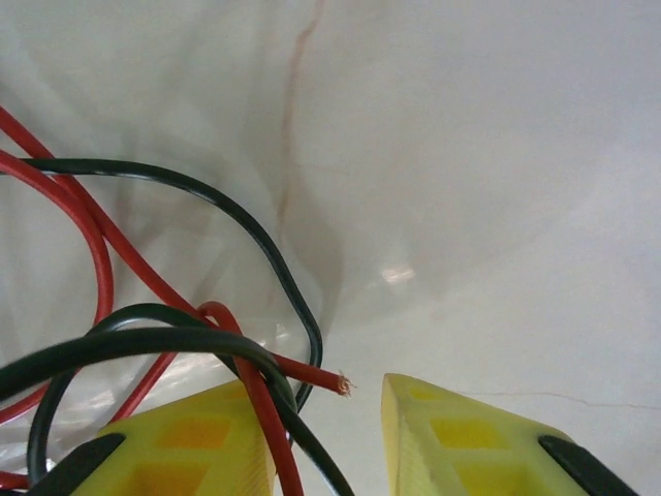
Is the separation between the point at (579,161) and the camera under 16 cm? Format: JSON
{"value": true}
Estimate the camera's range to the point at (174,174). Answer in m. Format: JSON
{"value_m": 0.089}
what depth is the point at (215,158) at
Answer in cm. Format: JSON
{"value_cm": 9.2}
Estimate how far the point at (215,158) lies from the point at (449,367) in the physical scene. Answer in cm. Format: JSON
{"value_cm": 9.1}
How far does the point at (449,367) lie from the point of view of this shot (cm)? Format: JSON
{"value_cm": 12.4}
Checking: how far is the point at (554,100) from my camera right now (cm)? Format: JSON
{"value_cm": 10.4}
